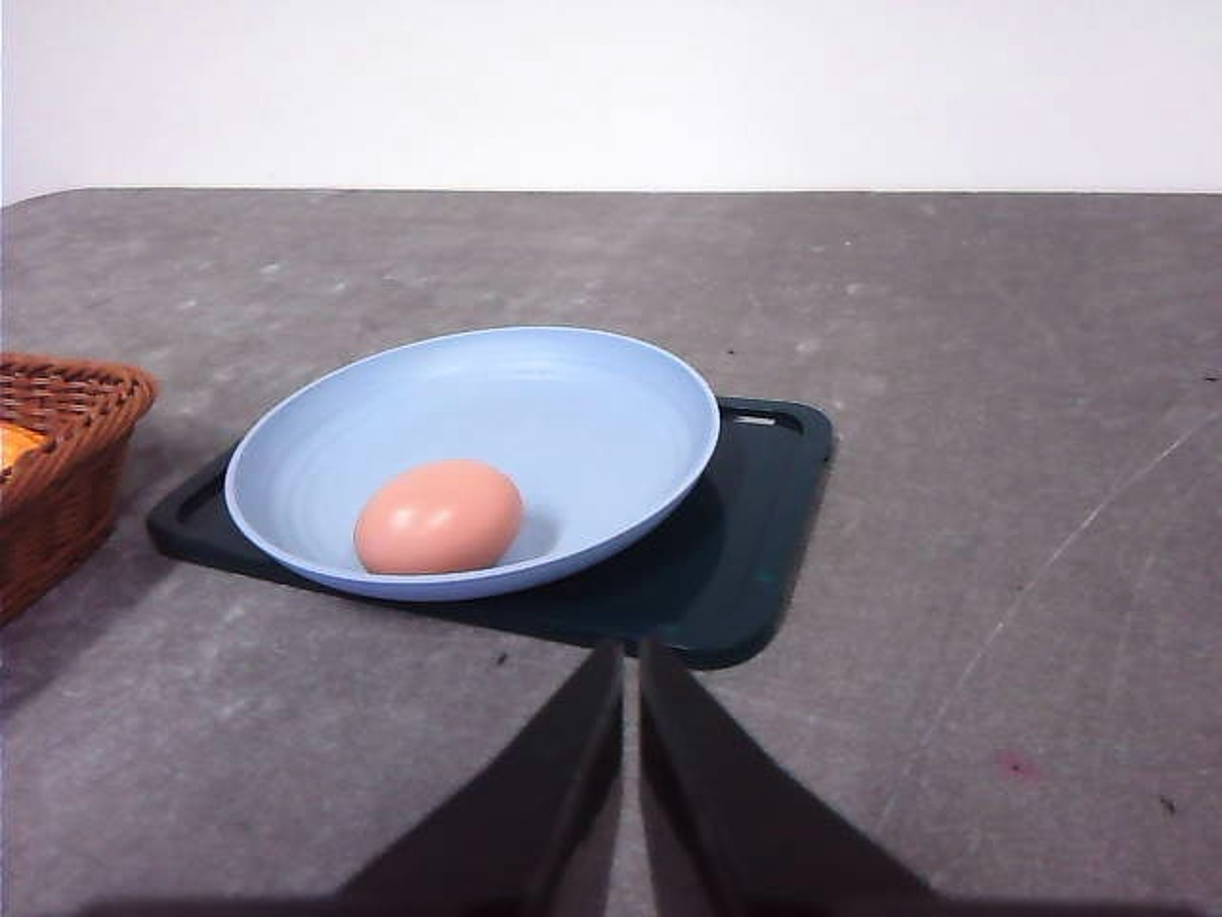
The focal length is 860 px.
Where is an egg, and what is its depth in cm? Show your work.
Position in the image: (440, 516)
Edges: (359, 516), (522, 516)
Span in pixels = 522 - 359 = 163 px
True span: about 5.5 cm
Depth = focal length * true span / span in pixels = 860 * 5.5 / 163 = 29.0 cm
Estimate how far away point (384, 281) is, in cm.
60.3
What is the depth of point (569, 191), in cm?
75.4
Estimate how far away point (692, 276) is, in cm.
56.4
